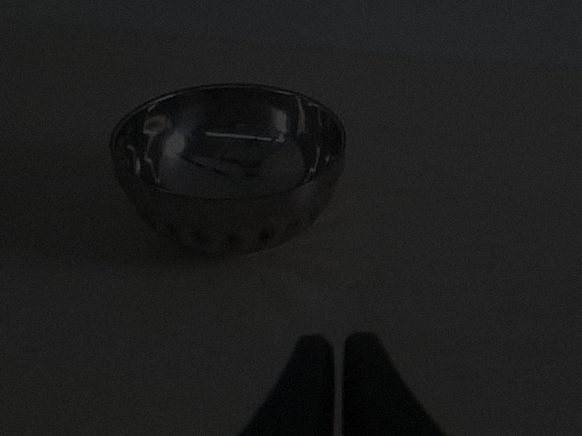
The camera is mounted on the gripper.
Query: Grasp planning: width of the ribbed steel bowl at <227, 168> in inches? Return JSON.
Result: {"answer_in": 5.0}
